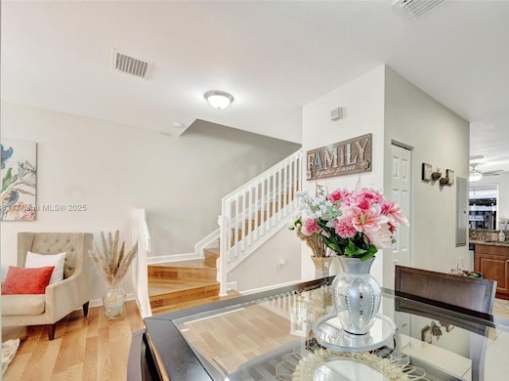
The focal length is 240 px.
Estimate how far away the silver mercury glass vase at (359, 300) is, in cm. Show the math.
Opposite edges: (357, 258), (355, 334)
Real size ≈ 29.8 cm
Apparent size = sqrt((357 - 355)^2 + (334 - 258)^2) = 76 px
Depth = focal length * real size / apparent size = 240 * 29.8 / 76 = 94.1 cm
